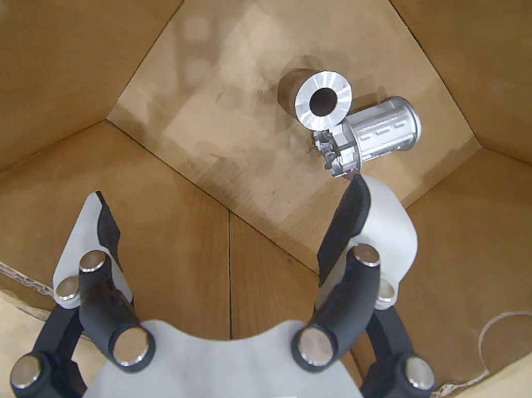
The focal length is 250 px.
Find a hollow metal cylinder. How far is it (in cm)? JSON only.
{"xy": [318, 99], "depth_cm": 19.1}
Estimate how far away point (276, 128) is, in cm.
23.0
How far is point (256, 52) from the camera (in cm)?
20.1
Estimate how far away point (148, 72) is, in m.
0.21
